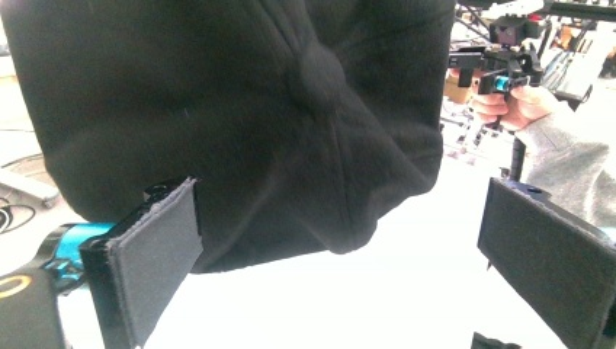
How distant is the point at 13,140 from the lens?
1.863 metres

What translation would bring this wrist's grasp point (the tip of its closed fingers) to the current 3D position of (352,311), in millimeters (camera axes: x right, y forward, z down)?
(46, 283, 166)

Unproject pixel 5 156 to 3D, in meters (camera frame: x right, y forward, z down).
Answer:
(-1.654, 1.709, -0.100)

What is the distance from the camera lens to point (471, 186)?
693 mm

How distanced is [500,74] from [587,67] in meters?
3.399

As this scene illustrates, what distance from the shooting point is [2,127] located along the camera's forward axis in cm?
197.6

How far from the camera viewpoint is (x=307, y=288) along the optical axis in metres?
0.420

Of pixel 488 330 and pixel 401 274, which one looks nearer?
pixel 488 330

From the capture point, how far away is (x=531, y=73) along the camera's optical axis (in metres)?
0.400

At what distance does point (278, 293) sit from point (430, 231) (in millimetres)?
292

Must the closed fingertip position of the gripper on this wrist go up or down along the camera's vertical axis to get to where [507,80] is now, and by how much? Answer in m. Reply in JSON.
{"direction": "up", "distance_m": 0.122}

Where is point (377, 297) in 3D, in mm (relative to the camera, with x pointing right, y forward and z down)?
(91, 419, 163)

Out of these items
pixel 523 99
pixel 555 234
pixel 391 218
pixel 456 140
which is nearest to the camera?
pixel 555 234

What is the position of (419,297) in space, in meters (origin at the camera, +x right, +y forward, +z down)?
(0.150, 0.425, 0.166)

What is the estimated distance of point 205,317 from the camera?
37.0 cm

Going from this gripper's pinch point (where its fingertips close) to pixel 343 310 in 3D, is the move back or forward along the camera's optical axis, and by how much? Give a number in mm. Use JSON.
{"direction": "forward", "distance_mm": 283}

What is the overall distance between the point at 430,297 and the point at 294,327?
19.2cm

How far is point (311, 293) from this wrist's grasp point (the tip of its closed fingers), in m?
0.336

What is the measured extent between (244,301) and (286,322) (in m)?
0.059

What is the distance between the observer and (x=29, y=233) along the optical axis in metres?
1.270

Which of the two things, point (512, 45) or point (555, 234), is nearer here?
point (555, 234)

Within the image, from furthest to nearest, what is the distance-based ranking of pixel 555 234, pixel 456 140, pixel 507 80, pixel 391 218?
pixel 456 140, pixel 391 218, pixel 507 80, pixel 555 234

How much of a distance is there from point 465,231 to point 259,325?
1.280 feet

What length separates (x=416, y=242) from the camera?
51.9 centimetres

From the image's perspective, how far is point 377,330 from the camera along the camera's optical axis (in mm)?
378

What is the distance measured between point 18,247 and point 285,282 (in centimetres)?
134.3
